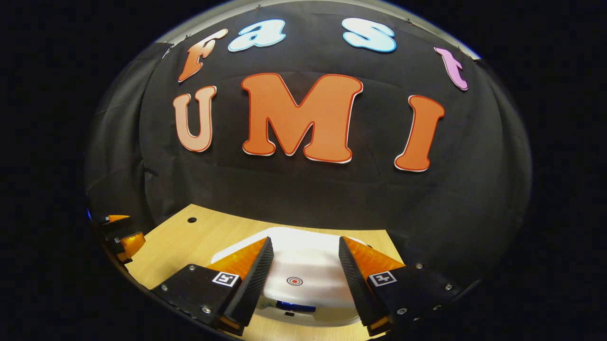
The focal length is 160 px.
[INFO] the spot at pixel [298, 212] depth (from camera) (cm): 58.1
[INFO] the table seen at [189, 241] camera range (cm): 45.7
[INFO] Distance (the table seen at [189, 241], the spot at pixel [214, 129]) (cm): 54.8
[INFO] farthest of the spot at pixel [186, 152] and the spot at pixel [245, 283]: spot at pixel [186, 152]
